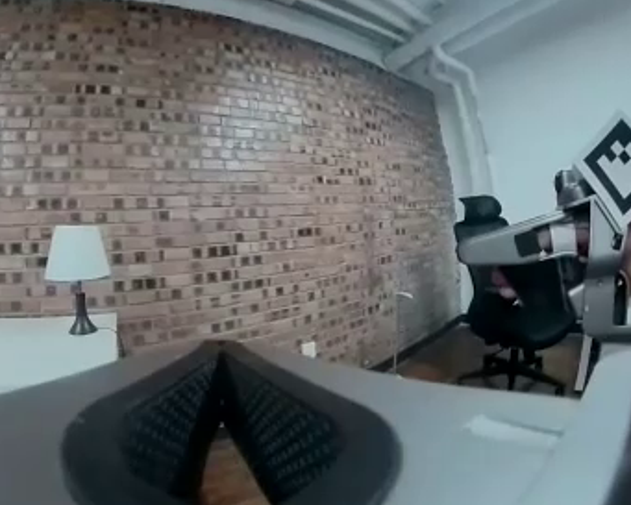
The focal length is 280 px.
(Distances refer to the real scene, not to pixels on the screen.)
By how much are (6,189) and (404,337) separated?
264.0 cm

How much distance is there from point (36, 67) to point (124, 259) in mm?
1004

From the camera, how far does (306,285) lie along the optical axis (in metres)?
1.624

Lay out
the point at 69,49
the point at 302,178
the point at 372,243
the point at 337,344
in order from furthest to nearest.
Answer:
the point at 372,243 → the point at 337,344 → the point at 302,178 → the point at 69,49

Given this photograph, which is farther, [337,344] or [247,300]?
[337,344]

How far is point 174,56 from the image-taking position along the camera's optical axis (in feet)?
3.520

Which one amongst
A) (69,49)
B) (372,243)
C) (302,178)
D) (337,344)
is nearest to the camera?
(69,49)

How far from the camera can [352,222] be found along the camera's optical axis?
73.57 inches

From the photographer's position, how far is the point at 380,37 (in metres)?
2.210

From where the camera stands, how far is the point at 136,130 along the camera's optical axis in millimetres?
980

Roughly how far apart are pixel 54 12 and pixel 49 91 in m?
0.492

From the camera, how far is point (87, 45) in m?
0.778

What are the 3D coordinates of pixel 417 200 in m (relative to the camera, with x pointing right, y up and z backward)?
(0.865, 0.411, -2.413)

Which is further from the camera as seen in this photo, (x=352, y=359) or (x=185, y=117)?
(x=352, y=359)

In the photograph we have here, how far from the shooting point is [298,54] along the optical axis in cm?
161.2

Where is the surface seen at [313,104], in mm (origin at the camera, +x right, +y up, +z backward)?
(31, 934, -1671)

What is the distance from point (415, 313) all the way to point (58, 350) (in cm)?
235.4

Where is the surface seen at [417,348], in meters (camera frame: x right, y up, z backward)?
(0.860, -0.795, -2.417)

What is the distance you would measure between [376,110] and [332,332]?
1.663m

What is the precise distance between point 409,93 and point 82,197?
9.223 ft

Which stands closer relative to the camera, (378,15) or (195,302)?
(195,302)

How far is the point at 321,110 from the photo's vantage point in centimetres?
171.2

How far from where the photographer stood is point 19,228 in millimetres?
688
